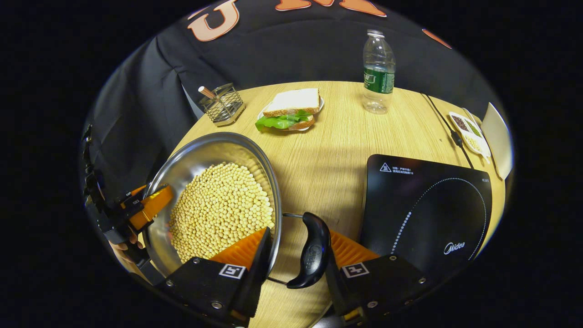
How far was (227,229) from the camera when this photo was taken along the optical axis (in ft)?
0.566

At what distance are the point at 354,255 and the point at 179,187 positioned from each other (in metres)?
0.289

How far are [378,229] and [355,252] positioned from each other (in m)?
0.054

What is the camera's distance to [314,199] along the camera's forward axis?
0.648ft

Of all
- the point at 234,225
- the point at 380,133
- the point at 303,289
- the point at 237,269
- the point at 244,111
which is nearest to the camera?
the point at 237,269

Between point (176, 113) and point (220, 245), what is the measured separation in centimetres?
82.9

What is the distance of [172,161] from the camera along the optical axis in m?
0.201

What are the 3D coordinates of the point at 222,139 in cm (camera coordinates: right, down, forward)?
(-9.7, -6.3, 18.9)

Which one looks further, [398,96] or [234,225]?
[398,96]

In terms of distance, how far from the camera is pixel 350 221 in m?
0.167

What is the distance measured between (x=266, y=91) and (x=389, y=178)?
0.501 meters

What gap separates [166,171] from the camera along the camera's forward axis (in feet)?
0.648

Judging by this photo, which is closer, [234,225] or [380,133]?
[234,225]

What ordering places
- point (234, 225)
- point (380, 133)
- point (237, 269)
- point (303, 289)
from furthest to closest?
point (380, 133)
point (234, 225)
point (303, 289)
point (237, 269)

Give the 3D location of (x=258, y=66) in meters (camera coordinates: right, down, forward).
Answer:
(-0.132, -0.522, 0.445)

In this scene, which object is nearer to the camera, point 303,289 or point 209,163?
point 303,289

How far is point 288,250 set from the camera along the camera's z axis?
0.551 feet

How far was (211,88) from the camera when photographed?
0.501m

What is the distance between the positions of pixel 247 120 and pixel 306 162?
231mm

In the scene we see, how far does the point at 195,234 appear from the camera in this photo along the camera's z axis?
0.180m

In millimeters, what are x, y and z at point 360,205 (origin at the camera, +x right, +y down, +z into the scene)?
(90, 39, 176)

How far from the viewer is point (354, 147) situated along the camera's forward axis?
0.227m

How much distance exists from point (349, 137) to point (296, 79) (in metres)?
0.455
